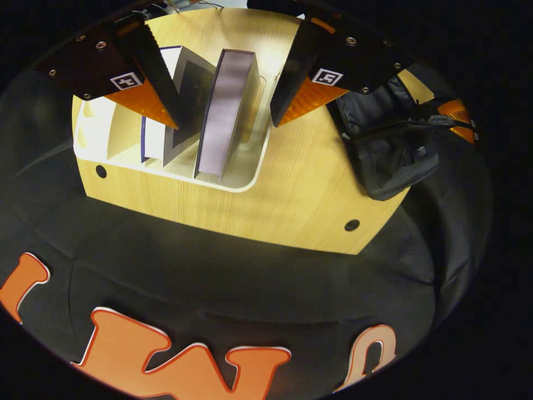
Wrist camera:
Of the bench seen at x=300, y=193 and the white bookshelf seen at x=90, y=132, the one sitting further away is the bench.
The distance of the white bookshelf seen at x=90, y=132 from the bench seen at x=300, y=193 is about 49.1 centimetres.
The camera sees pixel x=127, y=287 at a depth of 22.8 centimetres.
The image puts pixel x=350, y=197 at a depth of 47.8 centimetres.
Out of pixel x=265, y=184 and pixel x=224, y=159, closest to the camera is pixel x=224, y=159.
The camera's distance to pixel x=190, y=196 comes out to 44.8 centimetres.
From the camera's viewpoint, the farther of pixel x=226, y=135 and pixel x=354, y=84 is pixel x=226, y=135.
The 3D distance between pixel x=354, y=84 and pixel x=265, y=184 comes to 37.2 centimetres.
